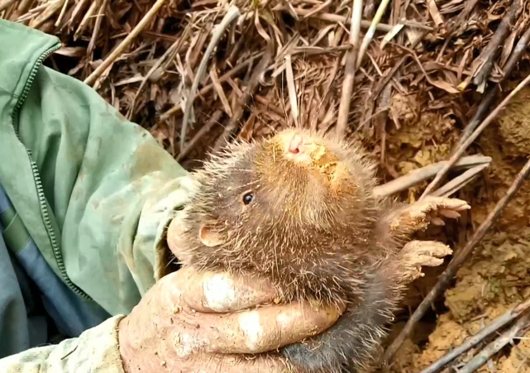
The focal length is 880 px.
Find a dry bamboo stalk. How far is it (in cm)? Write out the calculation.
Location: (202, 67)
Endpoints: (180, 148), (232, 6)
Size in the image = sqrt((232 - 180)**2 + (148 - 6)**2) = 151 px
Actual size ~ 11.0 cm
Depth = focal length * actual size / size in the image = 880 * 11.0 / 151 = 64.1 cm
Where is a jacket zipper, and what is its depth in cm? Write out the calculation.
Location: (38, 181)
Endpoints: (36, 60), (70, 289)
Size in the image = sqrt((70 - 36)**2 + (289 - 60)**2) = 232 px
Actual size ~ 16.0 cm
Depth = focal length * actual size / size in the image = 880 * 16.0 / 232 = 60.7 cm
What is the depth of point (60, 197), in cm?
61.0
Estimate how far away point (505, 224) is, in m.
0.609
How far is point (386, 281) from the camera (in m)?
0.491
